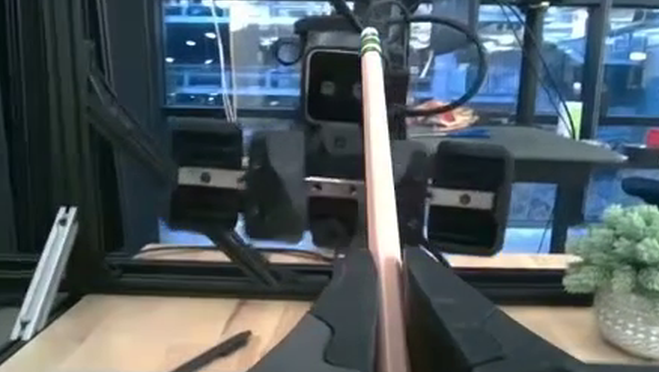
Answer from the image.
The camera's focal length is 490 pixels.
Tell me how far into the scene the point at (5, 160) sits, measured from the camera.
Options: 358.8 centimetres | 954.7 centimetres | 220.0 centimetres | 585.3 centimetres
220.0 centimetres
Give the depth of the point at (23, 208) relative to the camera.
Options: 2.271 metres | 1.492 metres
2.271 metres
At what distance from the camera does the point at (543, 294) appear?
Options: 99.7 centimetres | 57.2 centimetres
57.2 centimetres
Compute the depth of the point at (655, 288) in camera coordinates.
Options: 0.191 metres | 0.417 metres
0.417 metres
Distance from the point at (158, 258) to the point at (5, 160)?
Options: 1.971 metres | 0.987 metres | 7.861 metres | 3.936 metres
1.971 metres
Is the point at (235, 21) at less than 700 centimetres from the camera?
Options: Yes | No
Yes
